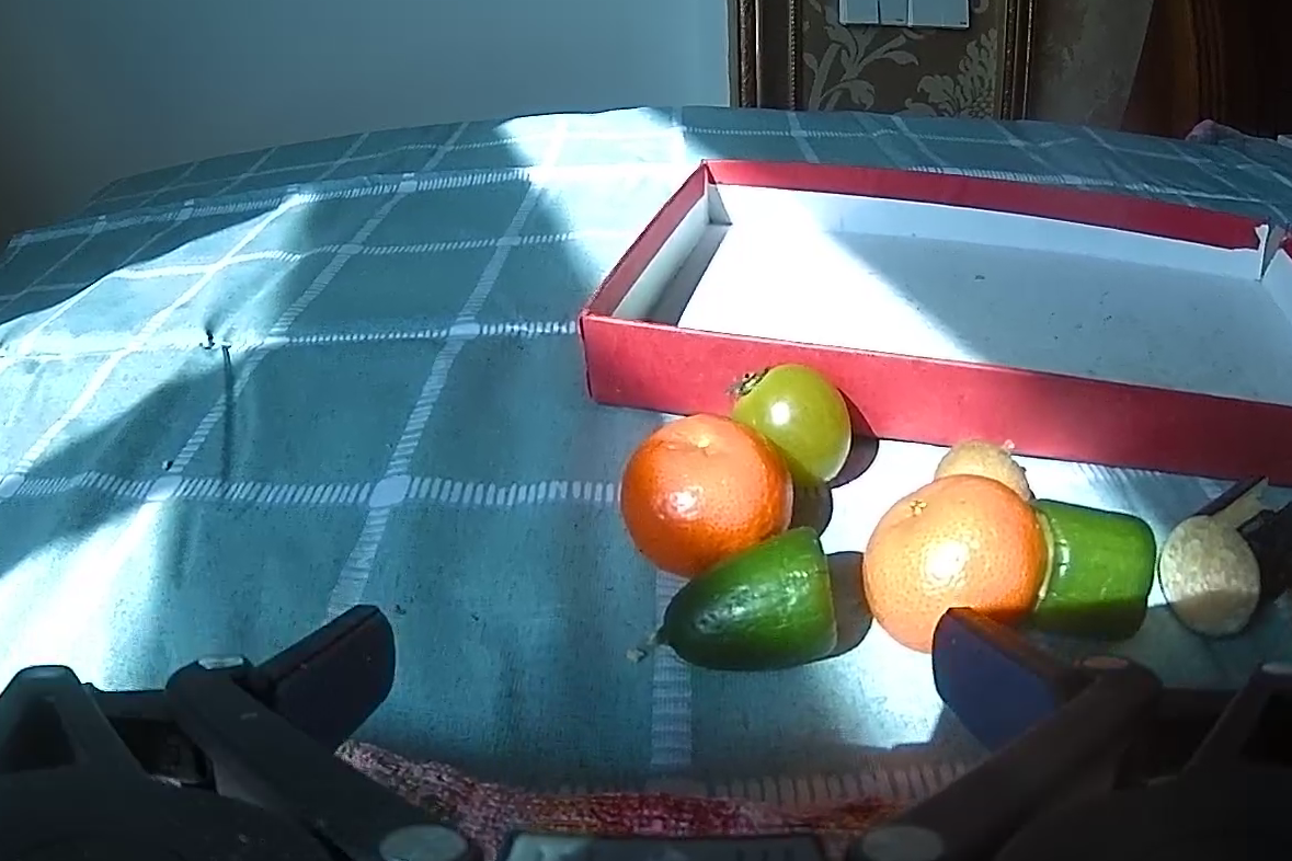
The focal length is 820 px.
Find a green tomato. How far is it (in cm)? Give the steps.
Location: (786, 405)
Edges: (753, 374), (845, 459)
Apparent size = sqrt((845 - 753)**2 + (459 - 374)**2) = 125 px
Real size ~ 3.6 cm
Distance from the camera = focal length * real size / apparent size = 820 * 3.6 / 125 = 23.6 cm
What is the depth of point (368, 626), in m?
0.121
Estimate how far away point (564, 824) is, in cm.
13.4
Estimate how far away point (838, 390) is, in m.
0.248
